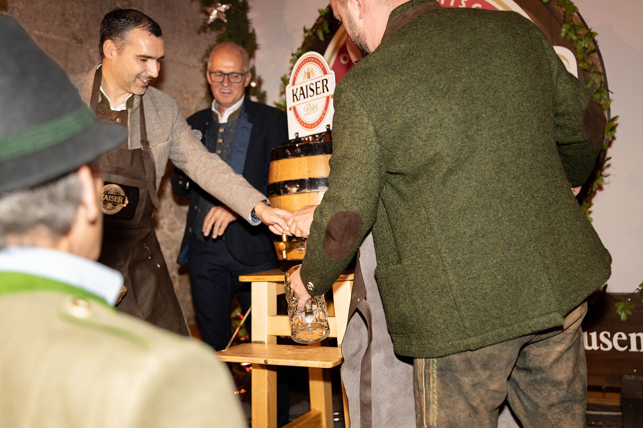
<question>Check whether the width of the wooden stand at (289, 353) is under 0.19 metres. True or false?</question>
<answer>false</answer>
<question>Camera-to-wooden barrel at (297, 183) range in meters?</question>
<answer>around 2.32 metres</answer>
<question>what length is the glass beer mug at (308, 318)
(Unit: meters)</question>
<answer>around 0.21 metres</answer>
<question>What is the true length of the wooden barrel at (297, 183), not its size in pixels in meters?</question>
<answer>around 0.34 metres</answer>
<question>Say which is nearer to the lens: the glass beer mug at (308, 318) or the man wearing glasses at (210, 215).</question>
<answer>the glass beer mug</answer>
